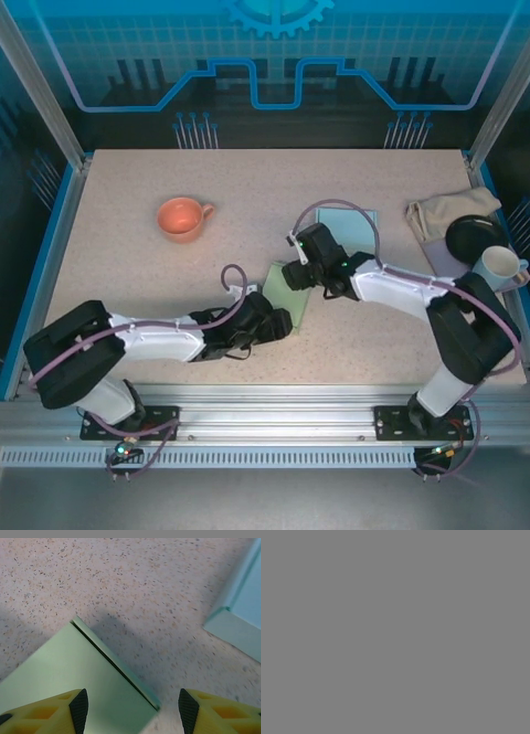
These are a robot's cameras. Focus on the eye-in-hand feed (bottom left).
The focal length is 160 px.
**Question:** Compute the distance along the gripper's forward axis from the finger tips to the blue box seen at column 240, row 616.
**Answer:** About 0.061 m

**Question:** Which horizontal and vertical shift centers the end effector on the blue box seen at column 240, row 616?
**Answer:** 0.091 m right and 0.029 m up

